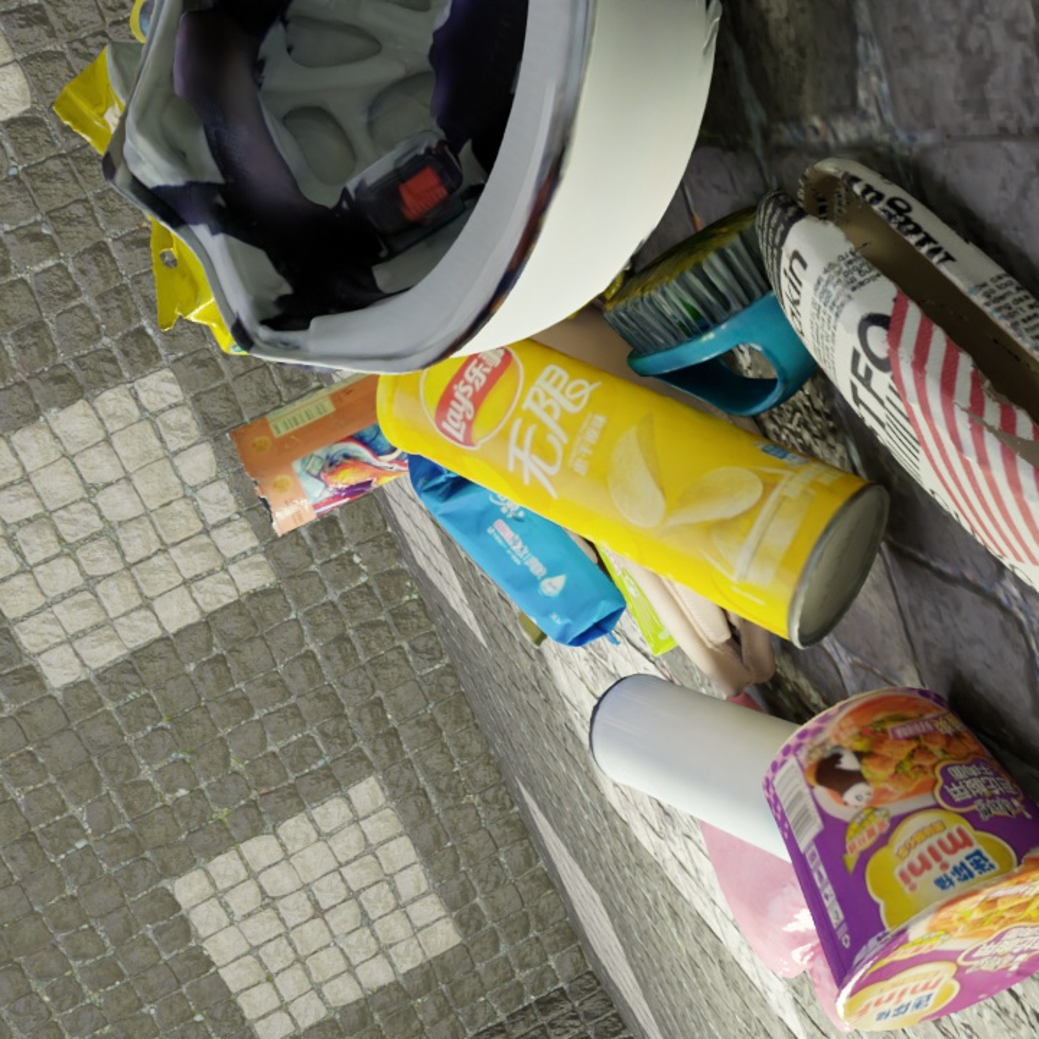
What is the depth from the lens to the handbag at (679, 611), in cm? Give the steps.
Edges: (595, 308), (745, 691)
Physical span parallel to the image plane ≈ 22.2 cm
Span in pixels = √((745 - 595)² + (691 - 308)²) = 411 px
Focal length ≈ 1320 px
Distance = focal length × physical span / span in pixels = 1320 × 22.2 / 411 = 71.3 cm
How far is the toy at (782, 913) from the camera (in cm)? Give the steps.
Edges: (703, 823), (843, 1028)
Physical span parallel to the image plane ≈ 14.6 cm
Span in pixels = √((843 - 703)² + (1028 - 823)²) = 248 px
Distance = focal length × physical span / span in pixels = 1320 × 14.6 / 248 = 77.7 cm
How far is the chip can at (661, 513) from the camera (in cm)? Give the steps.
Edges: (384, 375), (856, 598)
Physical span parallel to the image plane ≈ 21.6 cm
Span in pixels = √((856 - 384)² + (598 - 375)²) = 522 px
Distance = focal length × physical span / span in pixels = 1320 × 21.6 / 522 = 54.6 cm
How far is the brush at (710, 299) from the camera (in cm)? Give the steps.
Edges: (677, 243), (762, 414)
Physical span parallel to the image plane ≈ 7.4 cm
Span in pixels = √((762 - 677)² + (414 - 243)²) = 191 px
Distance = focal length × physical span / span in pixels = 1320 × 7.4 / 191 = 51.1 cm
